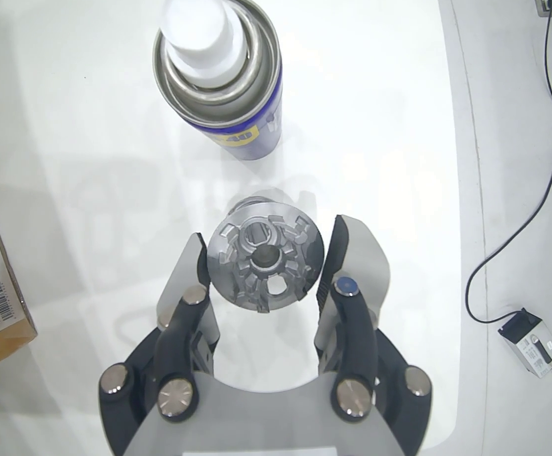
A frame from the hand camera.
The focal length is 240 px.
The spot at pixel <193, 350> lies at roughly 0.071 m from the camera.
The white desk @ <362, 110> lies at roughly 0.164 m from the camera.
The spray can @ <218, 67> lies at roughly 0.065 m from the camera.
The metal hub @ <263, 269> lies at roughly 0.101 m from the camera.
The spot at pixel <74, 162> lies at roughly 0.178 m from the camera.
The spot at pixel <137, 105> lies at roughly 0.168 m from the camera.
